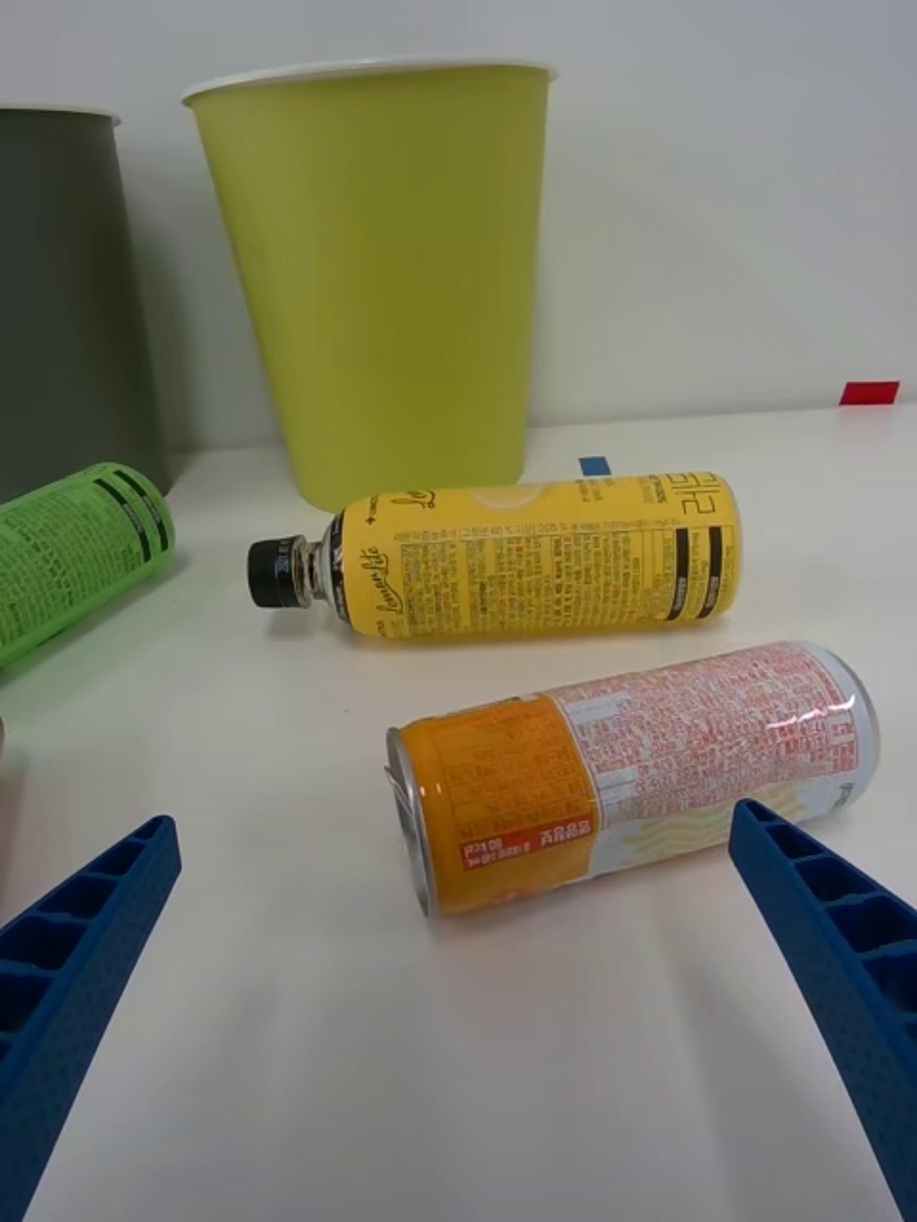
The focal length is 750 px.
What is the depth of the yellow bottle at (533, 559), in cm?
31.1
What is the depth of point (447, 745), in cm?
19.4
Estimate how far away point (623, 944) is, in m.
0.201
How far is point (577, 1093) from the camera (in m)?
0.169
